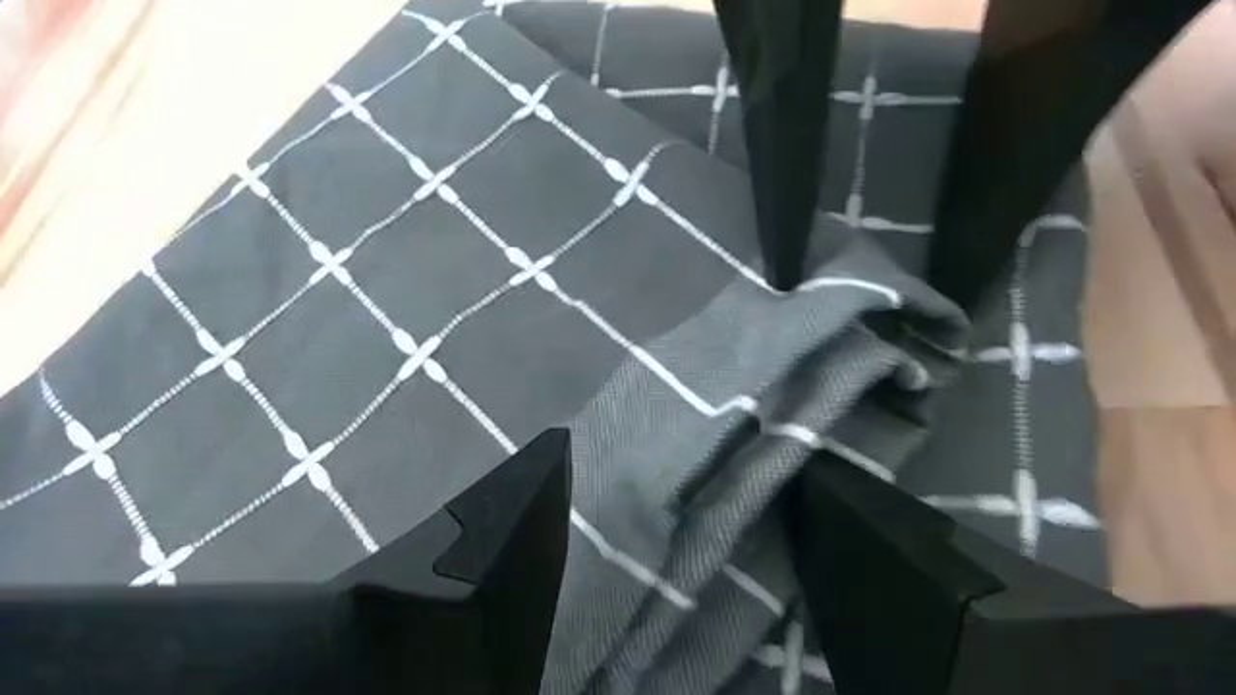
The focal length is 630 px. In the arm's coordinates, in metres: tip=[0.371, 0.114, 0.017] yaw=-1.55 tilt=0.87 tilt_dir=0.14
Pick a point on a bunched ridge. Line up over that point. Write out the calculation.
Bunched ridge: at (744, 444)
Where the gripper would land: (678, 456)
Error right in the image ≈ 0.011 m
Error up in the image ≈ 0.002 m
Image right, in the arm's axes = (cos(yaw), sin(yaw)) = (cos(-1.55), sin(-1.55)) = (0.021, -1.000)
Image up, in the arm's axes = (-sin(yaw), cos(yaw)) = (1.000, 0.021)
Move = error right · image right + error up · image up = 0.011 · (0.021, -1.000) + 0.002 · (1.000, 0.021) = (0.002, -0.011) m
New position = tip + move = (0.371, 0.114) + (0.002, -0.011) = (0.373, 0.103) m
Length of the move = √(0.002² + (-0.011)²) = 0.011 m
Already lined up (within 0.02 m)? 0.011 < 0.02, so yes
